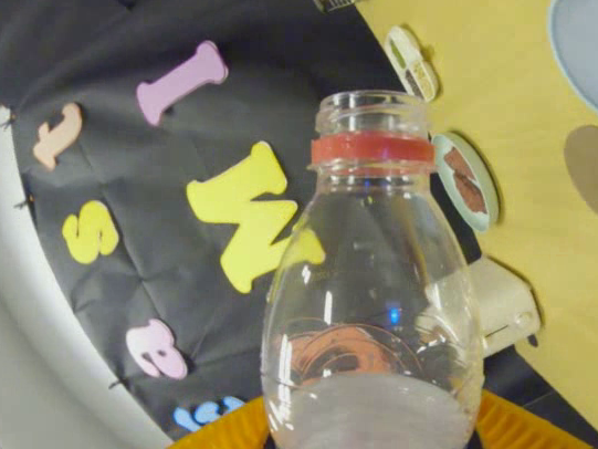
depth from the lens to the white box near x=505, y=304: 48.1 cm
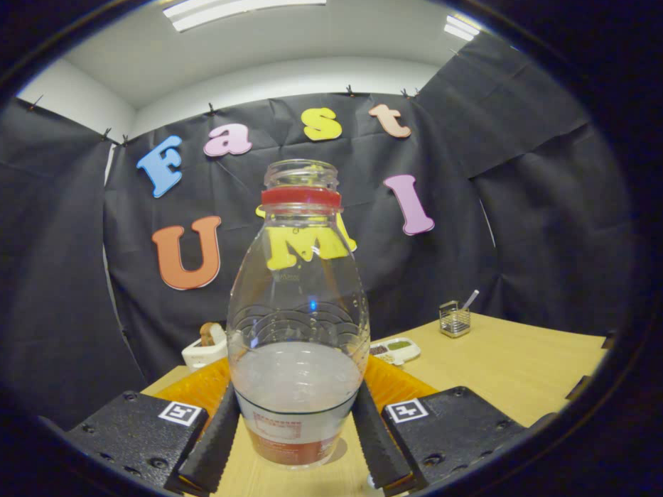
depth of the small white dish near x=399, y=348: 56.6 cm
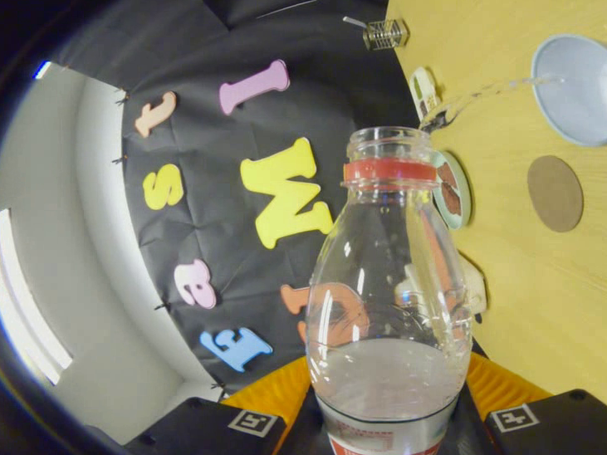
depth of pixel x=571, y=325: 16.9 cm
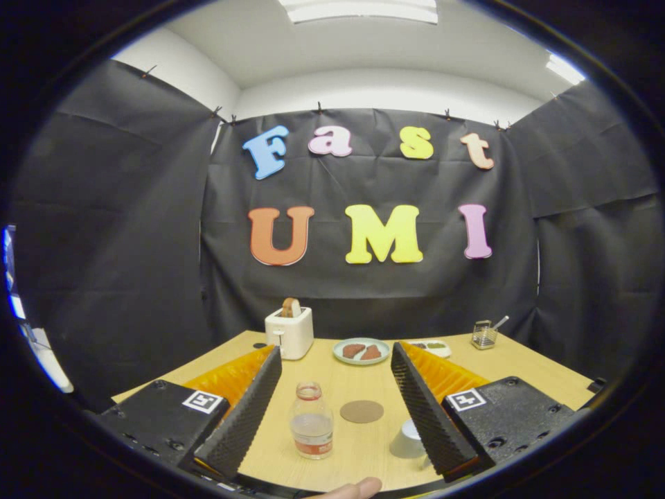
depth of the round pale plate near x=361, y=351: 69.1 cm
